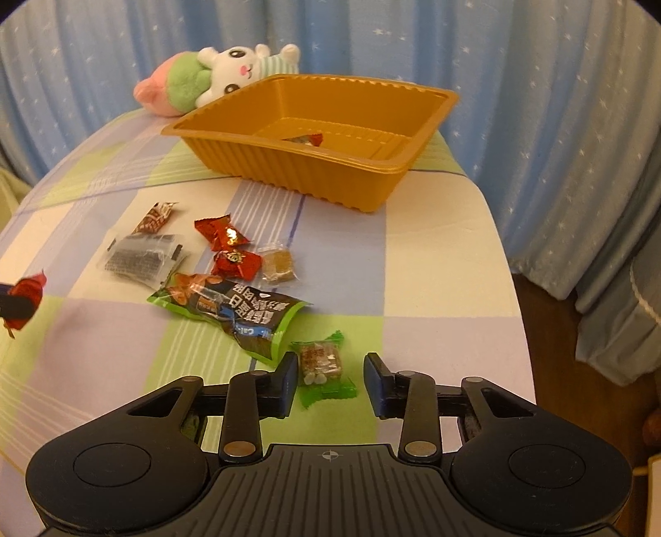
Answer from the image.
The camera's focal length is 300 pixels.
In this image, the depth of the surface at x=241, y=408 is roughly 74 mm.
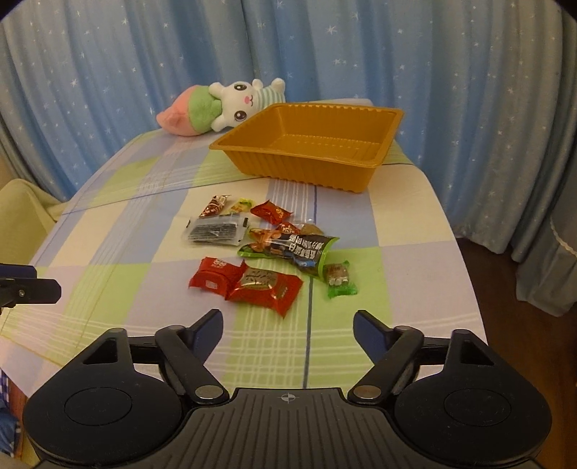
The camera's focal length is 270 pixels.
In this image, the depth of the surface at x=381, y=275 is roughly 268 mm.
